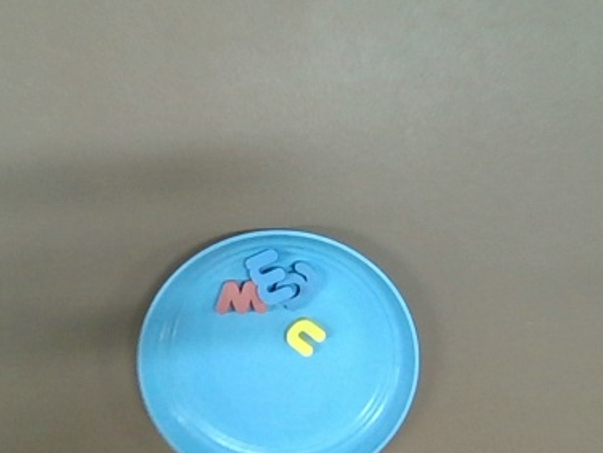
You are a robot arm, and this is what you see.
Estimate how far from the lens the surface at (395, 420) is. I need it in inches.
17.4 inches
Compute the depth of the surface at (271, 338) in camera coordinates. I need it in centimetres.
45.0 centimetres
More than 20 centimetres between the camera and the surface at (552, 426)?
Yes
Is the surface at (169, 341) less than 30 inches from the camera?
Yes
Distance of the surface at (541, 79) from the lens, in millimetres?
430 millimetres
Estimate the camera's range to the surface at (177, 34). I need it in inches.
16.5 inches
